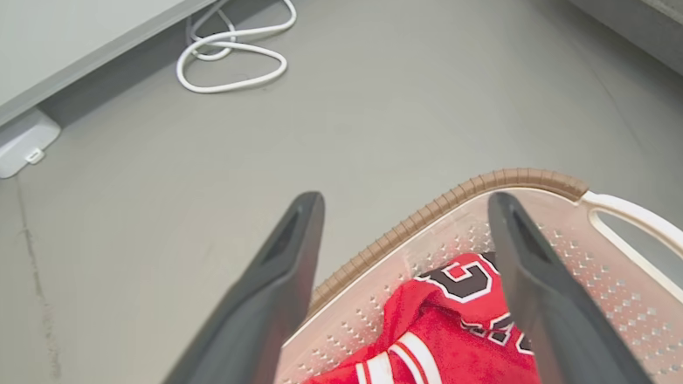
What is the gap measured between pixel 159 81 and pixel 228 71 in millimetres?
98

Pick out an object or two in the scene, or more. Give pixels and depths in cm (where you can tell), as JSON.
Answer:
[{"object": "small white adapter", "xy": [17, 143], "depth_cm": 58.5}, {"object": "white cable coil", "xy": [231, 53]}]

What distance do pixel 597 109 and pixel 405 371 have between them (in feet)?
1.166

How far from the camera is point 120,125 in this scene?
23.36 inches

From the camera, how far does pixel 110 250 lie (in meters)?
0.507

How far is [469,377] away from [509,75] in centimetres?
35.4

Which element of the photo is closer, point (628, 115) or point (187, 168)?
point (628, 115)

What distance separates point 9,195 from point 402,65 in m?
0.508

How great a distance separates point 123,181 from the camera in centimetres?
54.7

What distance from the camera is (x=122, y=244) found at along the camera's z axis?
1.659ft

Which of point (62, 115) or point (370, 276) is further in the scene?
point (62, 115)

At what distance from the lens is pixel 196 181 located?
520 mm

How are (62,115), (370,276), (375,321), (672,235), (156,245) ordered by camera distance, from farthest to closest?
(62,115)
(156,245)
(375,321)
(370,276)
(672,235)

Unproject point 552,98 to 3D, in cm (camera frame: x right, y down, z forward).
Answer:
(24.2, -10.8, 45.3)

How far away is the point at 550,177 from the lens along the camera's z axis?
24.5 cm

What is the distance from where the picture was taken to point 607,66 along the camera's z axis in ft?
1.483

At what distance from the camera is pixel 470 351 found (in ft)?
0.911

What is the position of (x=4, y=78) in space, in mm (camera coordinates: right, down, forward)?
(-368, -126, 523)
